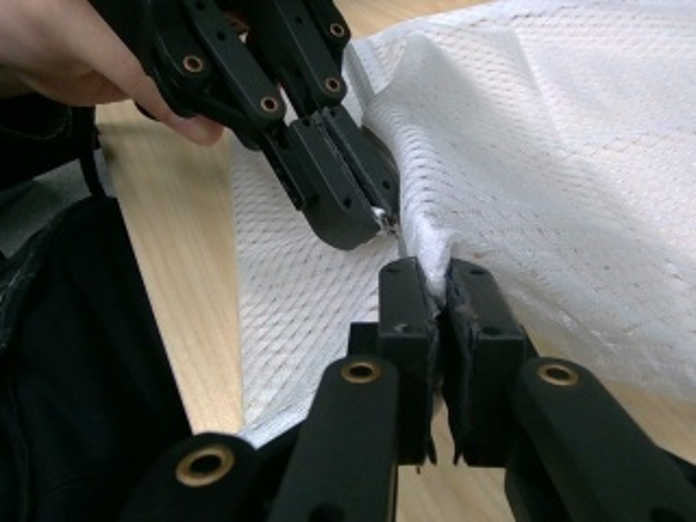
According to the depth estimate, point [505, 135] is 8.8 inches from the camera.
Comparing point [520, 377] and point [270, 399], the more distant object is point [270, 399].
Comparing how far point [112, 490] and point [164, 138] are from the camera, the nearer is point [112, 490].
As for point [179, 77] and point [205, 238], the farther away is point [205, 238].
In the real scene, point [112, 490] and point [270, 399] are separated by 5.8 inches, point to point.
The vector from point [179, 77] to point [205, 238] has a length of 4.3 inches.
